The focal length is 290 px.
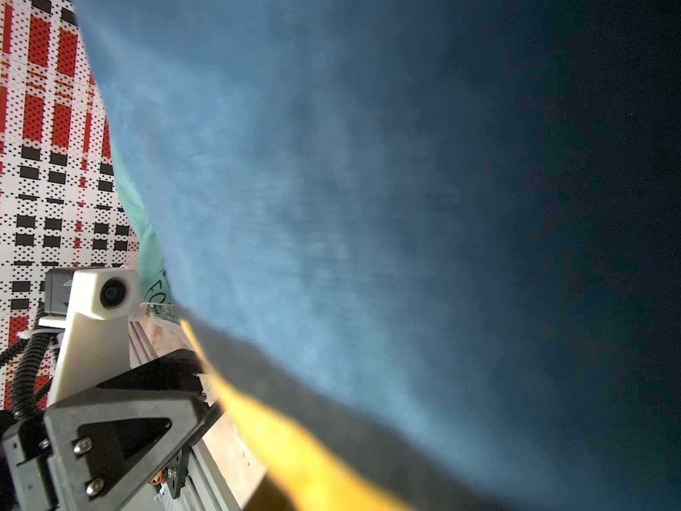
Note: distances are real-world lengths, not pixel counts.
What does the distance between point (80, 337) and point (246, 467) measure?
17.2 cm

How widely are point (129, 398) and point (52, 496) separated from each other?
0.175 ft

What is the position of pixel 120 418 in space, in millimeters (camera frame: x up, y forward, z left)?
(-81, 152, 118)

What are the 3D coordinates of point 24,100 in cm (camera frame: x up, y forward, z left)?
(24.3, 47.4, 53.5)

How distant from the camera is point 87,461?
14.5 cm

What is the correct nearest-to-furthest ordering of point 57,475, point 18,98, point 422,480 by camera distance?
point 422,480
point 57,475
point 18,98

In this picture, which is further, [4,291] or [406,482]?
[4,291]

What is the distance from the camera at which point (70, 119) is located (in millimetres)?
518

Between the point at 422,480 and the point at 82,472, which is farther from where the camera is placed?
the point at 82,472

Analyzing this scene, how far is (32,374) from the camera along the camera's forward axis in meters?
0.172

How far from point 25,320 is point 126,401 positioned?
0.595m

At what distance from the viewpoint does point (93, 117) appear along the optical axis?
54.0 centimetres

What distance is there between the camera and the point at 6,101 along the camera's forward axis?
46.1cm

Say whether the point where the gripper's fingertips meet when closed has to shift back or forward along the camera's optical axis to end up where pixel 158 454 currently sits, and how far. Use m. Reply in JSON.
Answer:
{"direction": "forward", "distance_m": 0.057}

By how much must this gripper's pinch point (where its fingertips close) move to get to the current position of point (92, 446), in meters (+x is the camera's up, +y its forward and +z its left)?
(-0.043, 0.053, 0.129)

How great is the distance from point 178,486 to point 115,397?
10.46 inches

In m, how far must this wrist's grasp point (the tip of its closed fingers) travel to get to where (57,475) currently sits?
0.160

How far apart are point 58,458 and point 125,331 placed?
2.79 inches

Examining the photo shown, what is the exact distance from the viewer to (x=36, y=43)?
0.474 meters

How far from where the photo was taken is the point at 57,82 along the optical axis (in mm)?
499

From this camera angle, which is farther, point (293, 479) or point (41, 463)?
point (41, 463)

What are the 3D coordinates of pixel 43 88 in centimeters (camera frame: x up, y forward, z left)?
(26.9, 48.8, 51.7)

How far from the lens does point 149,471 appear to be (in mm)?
152

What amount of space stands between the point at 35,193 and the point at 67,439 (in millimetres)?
573

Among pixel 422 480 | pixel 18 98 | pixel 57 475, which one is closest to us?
pixel 422 480

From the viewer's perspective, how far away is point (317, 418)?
8.4 cm

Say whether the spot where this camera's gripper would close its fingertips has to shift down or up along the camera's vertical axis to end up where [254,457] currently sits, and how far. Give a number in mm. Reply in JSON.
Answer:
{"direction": "down", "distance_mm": 114}
